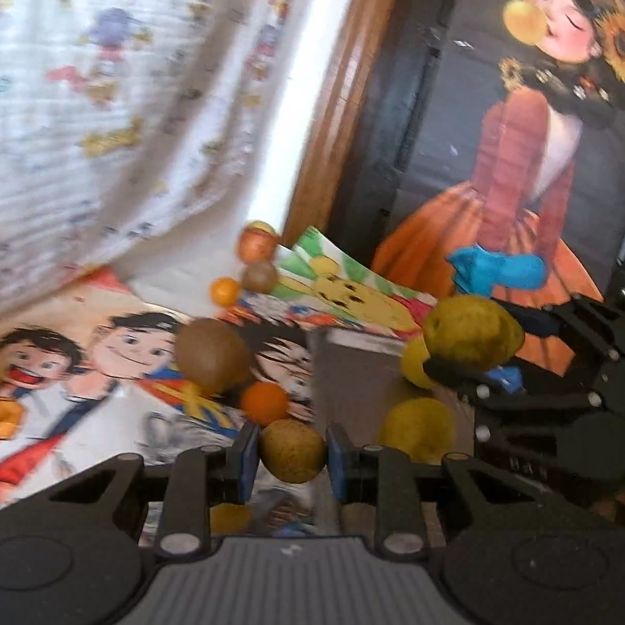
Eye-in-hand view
Would the cartoon-printed cloth located at (53, 126) be right of centre in a horizontally flipped copy of this image? Answer: yes
Which direction, left or right, would you tug the smooth round yellow fruit located at (418, 427) to get it nearer the middle of the image? Answer: left
If the column index for the brown round fruit located at (213, 357) were accidentally copied from the orange dress located at (484, 209), would it be too small or too large, with columns numbered left to right? Answer: too large
Is it correct to say that the brown round fruit located at (213, 357) sits nearer to the camera than the orange dress located at (484, 209)? Answer: yes
A crop window is centered on the brown round fruit located at (213, 357). To re-center it on the smooth round yellow fruit located at (418, 427), which way should it slide, right or left? Answer: right
One statement says the cartoon-printed cloth located at (53, 126) is right of the image centre; another says it is left. Which should be rejected, the first or the second? Answer: the first
